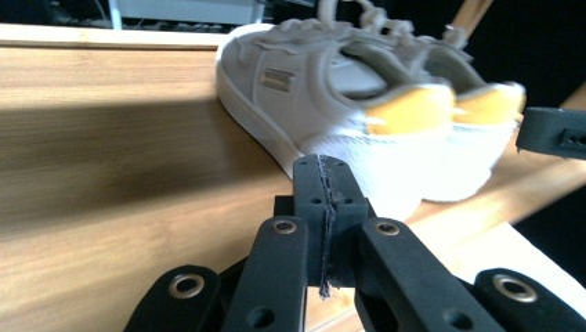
[request] Tell which is farther away: the surface at (213, 219) or the surface at (465, 249).
[reply] the surface at (465, 249)
[request] Tell which is farther away: the surface at (487, 289) or the surface at (83, 53).
[reply] the surface at (83, 53)
[request] Tell which is farther away: the surface at (151, 224) or the surface at (249, 116).
[reply] the surface at (249, 116)
[request] The surface at (487, 289) is how far from the surface at (83, 53)? Answer in m.
[reply] 0.239 m
[request] How far into the scene is the surface at (267, 134), counting from the camera? Answer in m.
[reply] 0.156 m
